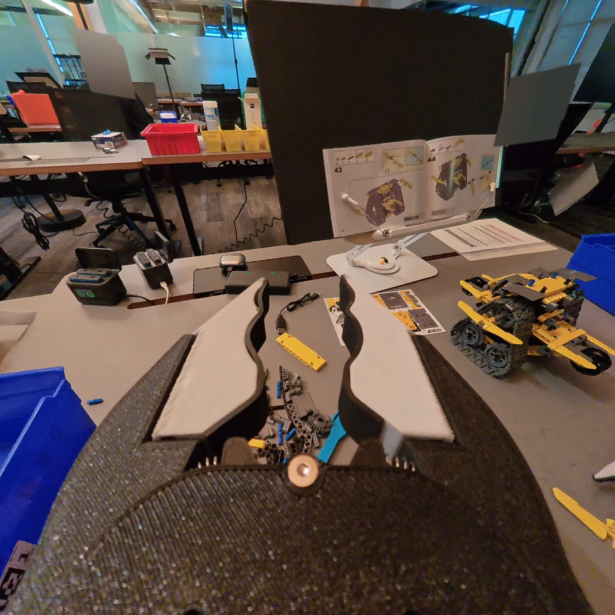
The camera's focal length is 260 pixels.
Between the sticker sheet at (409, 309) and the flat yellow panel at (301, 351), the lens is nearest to the flat yellow panel.
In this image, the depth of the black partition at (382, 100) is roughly 38.2 cm.
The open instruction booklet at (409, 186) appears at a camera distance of 42.5 cm.
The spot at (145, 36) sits 414.2 cm from the camera.
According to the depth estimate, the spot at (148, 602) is 3.7 cm from the camera.
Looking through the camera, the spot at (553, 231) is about 248.3 cm away.
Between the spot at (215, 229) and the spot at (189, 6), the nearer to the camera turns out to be the spot at (215, 229).
